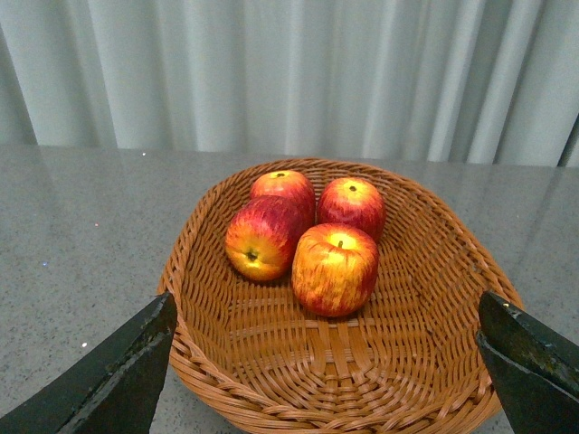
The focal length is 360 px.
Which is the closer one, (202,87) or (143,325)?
(143,325)

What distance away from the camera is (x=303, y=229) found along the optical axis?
0.319 meters

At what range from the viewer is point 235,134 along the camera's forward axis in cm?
67.0

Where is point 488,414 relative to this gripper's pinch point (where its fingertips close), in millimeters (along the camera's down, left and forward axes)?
(67, -83, 63)

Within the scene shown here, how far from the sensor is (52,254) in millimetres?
372

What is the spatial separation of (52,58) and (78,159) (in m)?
0.176

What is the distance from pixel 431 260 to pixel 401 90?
40.0cm

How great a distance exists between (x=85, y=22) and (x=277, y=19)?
31.8cm

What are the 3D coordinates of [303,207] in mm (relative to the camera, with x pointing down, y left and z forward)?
(-14, -14, 347)

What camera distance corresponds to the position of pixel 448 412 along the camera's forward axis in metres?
0.167

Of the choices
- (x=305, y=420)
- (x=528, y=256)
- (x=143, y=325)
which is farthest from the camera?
(x=528, y=256)

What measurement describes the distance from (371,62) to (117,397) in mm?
627

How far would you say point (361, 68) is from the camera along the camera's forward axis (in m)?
0.607

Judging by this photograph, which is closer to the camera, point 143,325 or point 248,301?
point 143,325

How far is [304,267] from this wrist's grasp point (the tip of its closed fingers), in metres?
0.168

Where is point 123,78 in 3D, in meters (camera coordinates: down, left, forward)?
(-0.246, 0.283, 0.611)

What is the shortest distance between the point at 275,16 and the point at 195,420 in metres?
0.574

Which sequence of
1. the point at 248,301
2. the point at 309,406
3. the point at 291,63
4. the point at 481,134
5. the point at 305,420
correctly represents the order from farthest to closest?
the point at 481,134 → the point at 291,63 → the point at 248,301 → the point at 309,406 → the point at 305,420

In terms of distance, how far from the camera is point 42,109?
2.098 ft

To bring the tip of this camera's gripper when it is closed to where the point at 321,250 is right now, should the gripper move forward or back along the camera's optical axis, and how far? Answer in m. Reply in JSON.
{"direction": "forward", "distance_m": 0.163}

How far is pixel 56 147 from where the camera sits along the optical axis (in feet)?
2.190

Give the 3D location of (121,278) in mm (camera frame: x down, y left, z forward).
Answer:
(53, 159, 342)

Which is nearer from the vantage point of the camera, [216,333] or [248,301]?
[216,333]

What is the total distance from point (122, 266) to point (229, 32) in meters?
0.429

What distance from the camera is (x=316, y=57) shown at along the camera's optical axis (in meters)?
0.594

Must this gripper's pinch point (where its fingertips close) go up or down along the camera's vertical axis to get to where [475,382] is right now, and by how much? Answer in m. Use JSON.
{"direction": "down", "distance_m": 0.060}

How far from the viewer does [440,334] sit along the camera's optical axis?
269 millimetres
